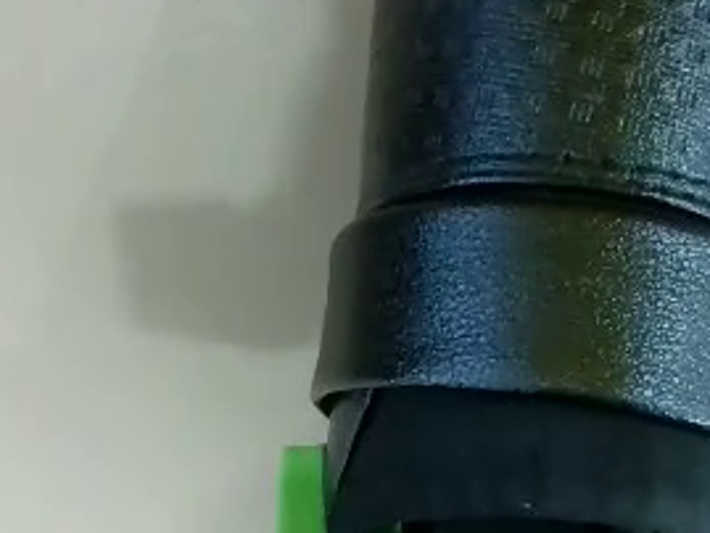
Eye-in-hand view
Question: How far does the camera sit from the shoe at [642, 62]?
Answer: 101mm.

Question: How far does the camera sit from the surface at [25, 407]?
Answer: 211mm.

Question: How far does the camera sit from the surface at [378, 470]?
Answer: 108mm.

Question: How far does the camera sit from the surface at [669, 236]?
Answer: 97mm.

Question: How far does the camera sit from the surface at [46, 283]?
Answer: 197mm.

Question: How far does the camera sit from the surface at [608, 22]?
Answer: 102mm.

